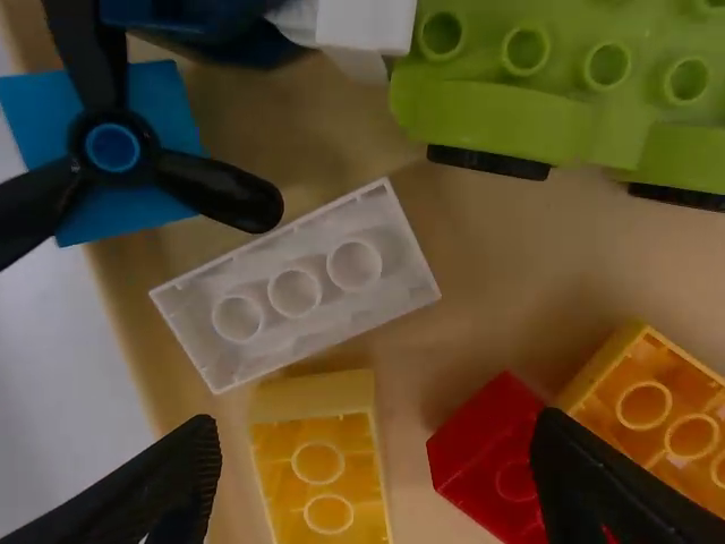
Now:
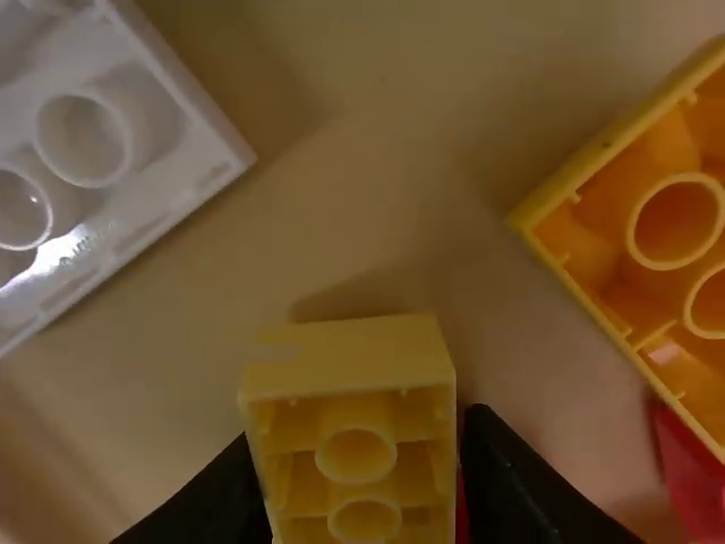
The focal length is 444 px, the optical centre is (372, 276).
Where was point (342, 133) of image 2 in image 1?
[484, 280]
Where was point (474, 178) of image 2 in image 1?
[554, 318]
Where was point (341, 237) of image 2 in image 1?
[467, 339]
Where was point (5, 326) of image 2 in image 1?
[257, 358]
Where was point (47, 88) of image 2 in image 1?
[337, 233]
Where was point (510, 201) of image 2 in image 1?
[573, 335]
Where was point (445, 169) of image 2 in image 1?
[539, 310]
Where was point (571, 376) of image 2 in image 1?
hidden
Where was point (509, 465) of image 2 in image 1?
on the gripper
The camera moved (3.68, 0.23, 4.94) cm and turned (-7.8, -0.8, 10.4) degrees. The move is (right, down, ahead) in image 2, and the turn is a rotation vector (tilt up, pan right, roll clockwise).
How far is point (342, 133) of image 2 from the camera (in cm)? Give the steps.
Match in image 1: (484, 280)
Lens distortion: small
Corrected for the turn = (484, 280) rotated by (7.8, 0.8, -10.4) degrees = (485, 198)
Shift in x = 485 - 342 = 143 px
Pixels from centre = 485 - 372 = 113 px
Depth = (focal length · move right - pixels from centre · move ahead) / shift = (444 · 3.68 - 113 · 4.94) / 143 = (1633.92 - 558.22) / 143 = 1075.7 / 143 = 7.5 cm
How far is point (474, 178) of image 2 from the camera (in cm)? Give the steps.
Match in image 1: (554, 318)
Lens distortion: small
Corrected for the turn = (554, 318) rotated by (7.8, 0.8, -10.4) degrees = (561, 223)
Shift in x = 561 - 474 = 87 px
Pixels from centre = 561 - 372 = 189 px
Depth = (focal length · move right - pixels from centre · move ahead) / shift = (444 · 3.68 - 189 · 4.94) / 87 = (1633.92 - 933.66) / 87 = 700.26 / 87 = 8.0 cm
